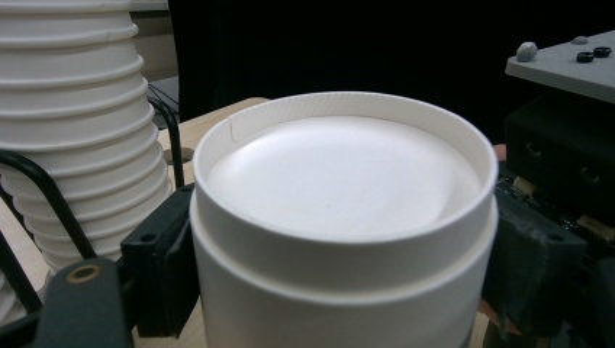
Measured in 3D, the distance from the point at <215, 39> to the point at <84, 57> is 1.384 m.
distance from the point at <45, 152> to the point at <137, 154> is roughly 0.042 m
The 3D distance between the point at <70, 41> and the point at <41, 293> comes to 0.185 m.
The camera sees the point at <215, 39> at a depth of 1.385 m.
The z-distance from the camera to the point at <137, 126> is 0.179 m.
